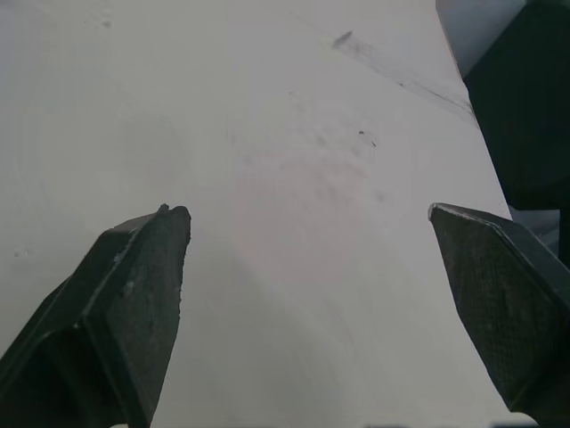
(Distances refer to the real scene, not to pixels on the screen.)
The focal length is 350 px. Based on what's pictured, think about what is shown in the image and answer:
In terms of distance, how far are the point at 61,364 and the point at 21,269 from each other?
0.260ft

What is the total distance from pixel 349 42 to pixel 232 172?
25.8cm

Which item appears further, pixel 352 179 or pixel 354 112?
pixel 354 112

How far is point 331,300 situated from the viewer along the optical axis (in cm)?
15.1

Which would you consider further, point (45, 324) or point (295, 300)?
point (295, 300)

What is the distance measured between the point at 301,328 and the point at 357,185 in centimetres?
11.5

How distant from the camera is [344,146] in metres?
0.245

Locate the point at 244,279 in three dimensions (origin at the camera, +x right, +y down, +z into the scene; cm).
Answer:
(-1.5, 2.5, 13.9)

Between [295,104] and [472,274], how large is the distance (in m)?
0.202

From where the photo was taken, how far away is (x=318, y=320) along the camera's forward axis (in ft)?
0.464

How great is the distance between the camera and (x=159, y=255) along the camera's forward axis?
0.077 m

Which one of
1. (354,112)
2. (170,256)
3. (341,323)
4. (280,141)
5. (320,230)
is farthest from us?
(354,112)

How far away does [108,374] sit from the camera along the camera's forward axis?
0.057m

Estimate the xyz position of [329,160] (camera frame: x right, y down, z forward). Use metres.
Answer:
(0.030, -0.036, 0.228)

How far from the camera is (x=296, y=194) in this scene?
19.3 centimetres

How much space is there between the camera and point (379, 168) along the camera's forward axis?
0.245m

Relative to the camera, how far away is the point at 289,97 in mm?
256

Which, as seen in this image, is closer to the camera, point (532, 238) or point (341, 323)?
point (532, 238)

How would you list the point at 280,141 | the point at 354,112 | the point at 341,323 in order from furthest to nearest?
the point at 354,112 > the point at 280,141 > the point at 341,323

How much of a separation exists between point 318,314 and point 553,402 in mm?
92

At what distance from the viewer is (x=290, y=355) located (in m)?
0.123

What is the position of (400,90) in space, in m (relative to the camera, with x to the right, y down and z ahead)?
(0.114, -0.123, 0.338)
